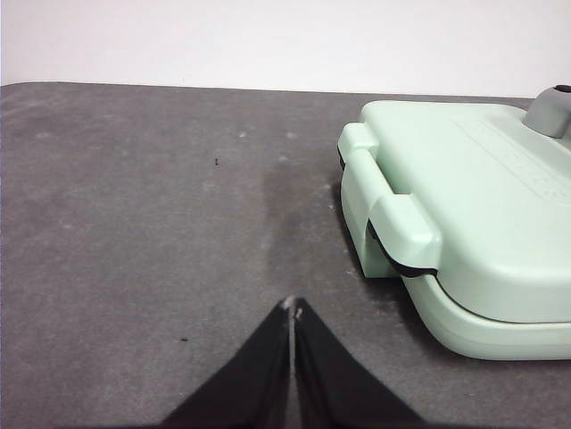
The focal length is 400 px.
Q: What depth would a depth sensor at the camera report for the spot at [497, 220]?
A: About 223 millimetres
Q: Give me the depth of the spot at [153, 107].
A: About 582 millimetres
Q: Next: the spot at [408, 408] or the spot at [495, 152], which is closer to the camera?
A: The spot at [408, 408]
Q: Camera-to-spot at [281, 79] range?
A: About 687 millimetres
